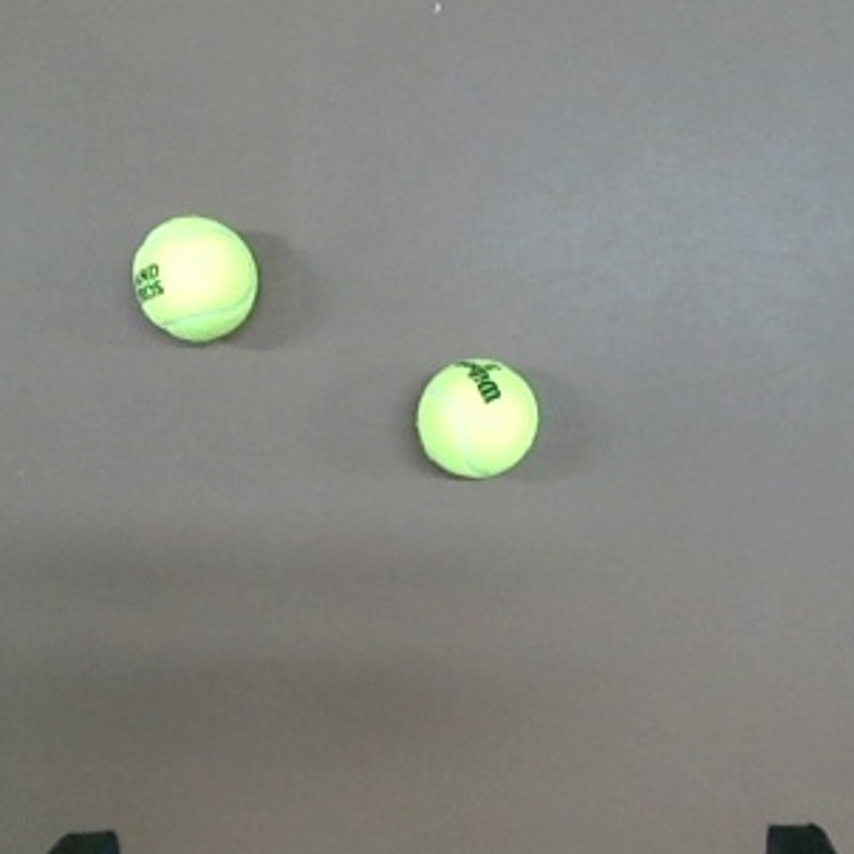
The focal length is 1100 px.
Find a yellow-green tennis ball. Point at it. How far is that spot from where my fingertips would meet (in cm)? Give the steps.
Where the fingertips would meet: pixel (446, 846), depth ~ 16.4 cm
Yellow-green tennis ball: pixel (193, 267), depth ~ 59.1 cm
Forward = object depth - fingertip depth = 59.1 - 16.4 = 42.7 cm
Right of the fingertips ~ -16.5 cm
Down from the fingertips ~ -15.8 cm
Straight-line distance = sqrt(forward**2 + right**2 + down**2) = sqrt(42.7**2 + (-16.5)**2 + (-15.8)**2) = 48.4 cm
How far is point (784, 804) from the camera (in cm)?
68.2
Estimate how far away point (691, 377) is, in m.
0.66
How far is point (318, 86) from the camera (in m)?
0.64
